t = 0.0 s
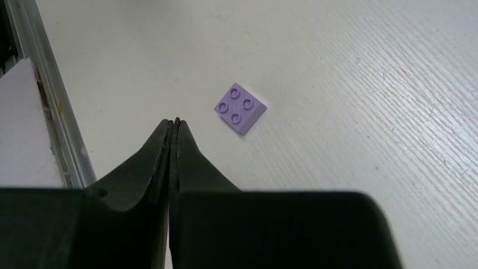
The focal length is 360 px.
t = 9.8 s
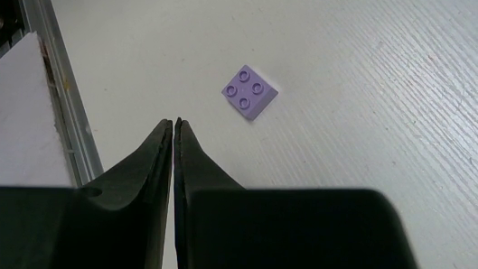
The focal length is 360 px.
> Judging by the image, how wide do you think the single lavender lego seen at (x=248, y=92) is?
About 3.5 centimetres.
